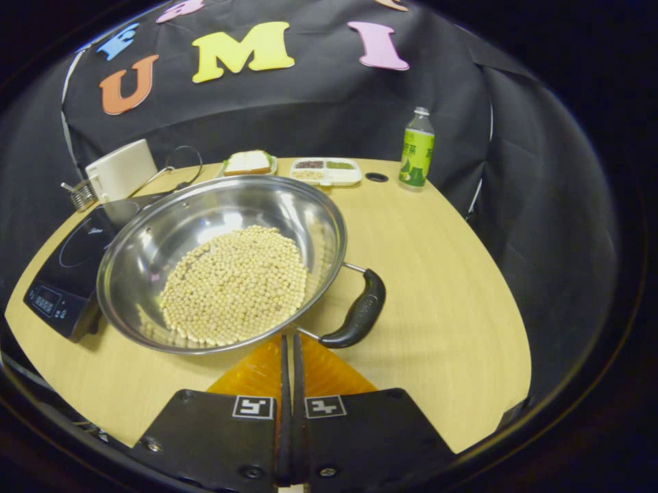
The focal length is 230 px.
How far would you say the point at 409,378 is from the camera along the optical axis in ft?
0.516

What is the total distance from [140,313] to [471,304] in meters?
0.378

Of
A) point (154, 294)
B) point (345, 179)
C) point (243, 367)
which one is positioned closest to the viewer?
point (243, 367)

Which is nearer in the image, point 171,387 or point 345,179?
point 171,387

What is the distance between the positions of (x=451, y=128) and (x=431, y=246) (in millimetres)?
640

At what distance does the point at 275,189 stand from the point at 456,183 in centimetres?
76.2

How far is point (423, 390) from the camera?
0.145m

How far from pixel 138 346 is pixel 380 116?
2.881ft

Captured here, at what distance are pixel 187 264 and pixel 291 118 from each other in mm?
638

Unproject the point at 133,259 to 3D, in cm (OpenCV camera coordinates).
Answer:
(-23.9, 1.7, 19.3)

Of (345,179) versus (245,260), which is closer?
(245,260)

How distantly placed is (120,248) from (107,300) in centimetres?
8.8

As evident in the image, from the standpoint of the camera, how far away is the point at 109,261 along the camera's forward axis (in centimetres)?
16.5

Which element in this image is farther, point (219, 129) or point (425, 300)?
point (219, 129)

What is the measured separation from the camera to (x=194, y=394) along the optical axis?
55 mm

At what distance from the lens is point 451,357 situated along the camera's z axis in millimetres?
170

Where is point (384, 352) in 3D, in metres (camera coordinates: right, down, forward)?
(0.056, 0.110, 0.180)

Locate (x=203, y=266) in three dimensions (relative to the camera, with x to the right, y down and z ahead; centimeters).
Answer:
(-15.0, 2.7, 23.4)

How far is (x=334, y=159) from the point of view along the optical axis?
550 mm

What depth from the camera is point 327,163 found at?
20.63 inches

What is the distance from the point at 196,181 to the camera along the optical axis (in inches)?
19.19

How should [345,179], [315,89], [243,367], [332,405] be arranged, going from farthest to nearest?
[315,89] > [345,179] > [243,367] > [332,405]

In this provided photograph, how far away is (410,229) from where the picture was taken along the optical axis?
0.335 m
